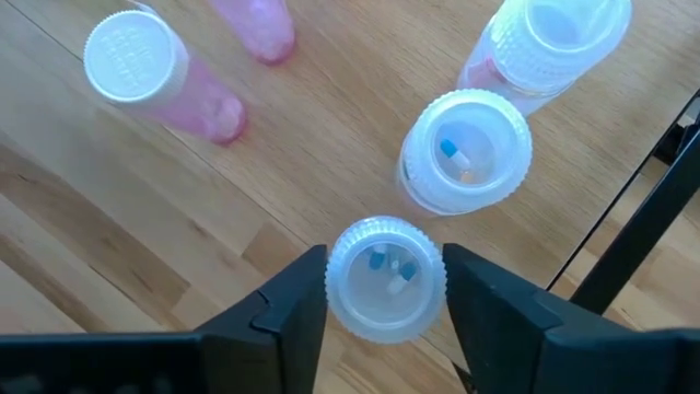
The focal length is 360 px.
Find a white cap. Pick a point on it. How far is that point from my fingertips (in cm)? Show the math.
Where the fingertips would meet: at (392, 258), depth ~ 10.9 cm
White cap: at (387, 316), depth ~ 9.7 cm
Forward = object depth - fingertip depth = 9.7 - 10.9 = -1.2 cm
Right of the fingertips ~ -0.2 cm
Down from the fingertips ~ 1.4 cm
Total distance = sqrt(forward**2 + right**2 + down**2) = sqrt((-1.2)**2 + (-0.2)**2 + 1.4**2) = 1.9 cm
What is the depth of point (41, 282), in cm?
30.5
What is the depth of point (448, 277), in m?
0.10
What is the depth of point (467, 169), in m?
0.10
